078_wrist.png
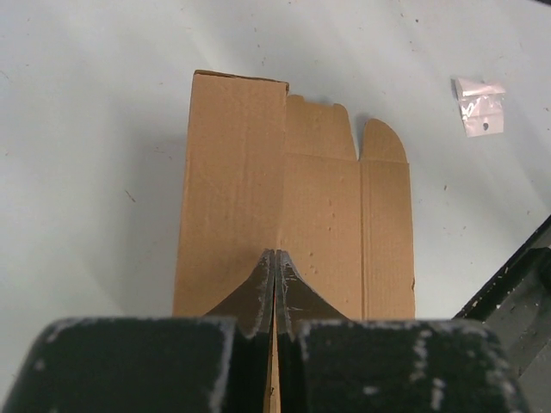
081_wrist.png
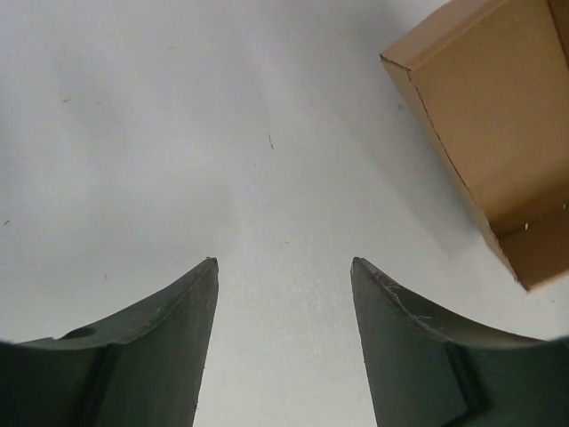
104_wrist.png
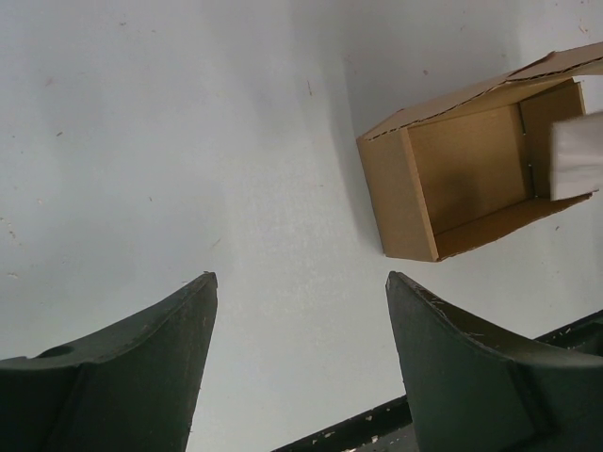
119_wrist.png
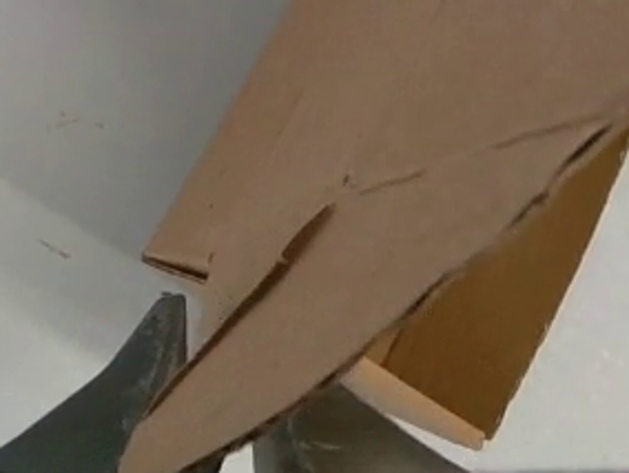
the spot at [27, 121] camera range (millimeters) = 257
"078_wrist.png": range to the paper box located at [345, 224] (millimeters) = 281
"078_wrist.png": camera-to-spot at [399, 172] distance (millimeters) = 307
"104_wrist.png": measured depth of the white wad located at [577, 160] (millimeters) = 197
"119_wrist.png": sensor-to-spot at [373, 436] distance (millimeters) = 97
